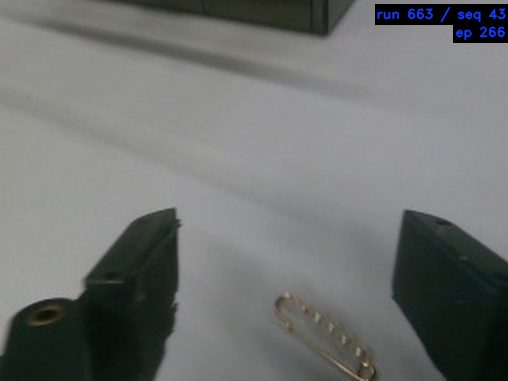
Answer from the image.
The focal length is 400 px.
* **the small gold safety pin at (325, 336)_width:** 1.2 cm
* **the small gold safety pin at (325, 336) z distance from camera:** 12.8 cm
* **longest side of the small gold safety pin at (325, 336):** 3.9 cm
